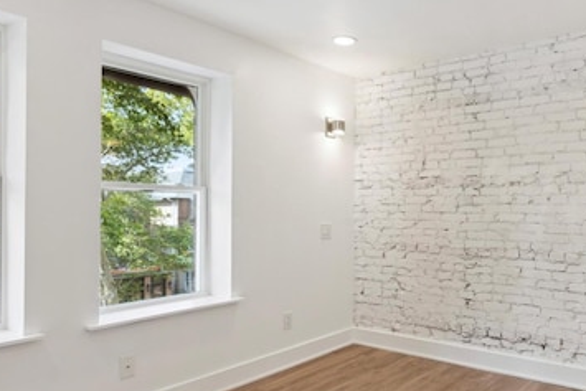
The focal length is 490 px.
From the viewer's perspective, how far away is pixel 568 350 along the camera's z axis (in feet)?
10.8

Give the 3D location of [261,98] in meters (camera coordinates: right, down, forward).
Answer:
(-0.22, -0.75, 3.91)

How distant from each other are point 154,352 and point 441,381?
79.4 inches

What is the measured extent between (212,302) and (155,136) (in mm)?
1209

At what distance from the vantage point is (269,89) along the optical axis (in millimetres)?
3967

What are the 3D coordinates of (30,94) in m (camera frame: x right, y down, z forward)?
(-1.31, -0.51, 2.77)

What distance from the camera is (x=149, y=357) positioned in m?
3.18

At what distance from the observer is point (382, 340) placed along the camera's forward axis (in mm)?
4415

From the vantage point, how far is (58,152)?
9.40ft

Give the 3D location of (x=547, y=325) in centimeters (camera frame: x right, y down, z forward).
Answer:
(190, 98, 339)

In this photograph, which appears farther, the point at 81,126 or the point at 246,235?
the point at 246,235

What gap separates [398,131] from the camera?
440cm

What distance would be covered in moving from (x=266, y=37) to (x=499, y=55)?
1.82m

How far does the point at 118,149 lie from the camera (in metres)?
3.33

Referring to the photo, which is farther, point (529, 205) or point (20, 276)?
point (529, 205)

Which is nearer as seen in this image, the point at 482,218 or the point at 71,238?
the point at 71,238

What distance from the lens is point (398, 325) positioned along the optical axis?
434 cm

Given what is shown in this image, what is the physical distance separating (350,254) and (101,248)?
228 centimetres

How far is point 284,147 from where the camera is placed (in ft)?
13.4

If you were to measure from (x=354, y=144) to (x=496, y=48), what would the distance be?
1.57 meters

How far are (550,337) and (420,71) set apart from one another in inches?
96.9
